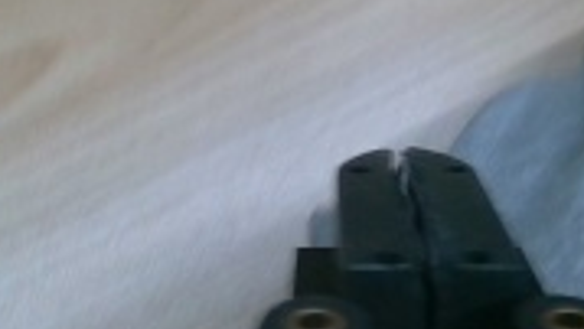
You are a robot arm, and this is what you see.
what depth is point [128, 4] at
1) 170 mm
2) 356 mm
1
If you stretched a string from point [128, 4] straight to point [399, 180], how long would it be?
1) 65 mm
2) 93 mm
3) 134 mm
2
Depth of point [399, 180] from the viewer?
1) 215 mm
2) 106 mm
2
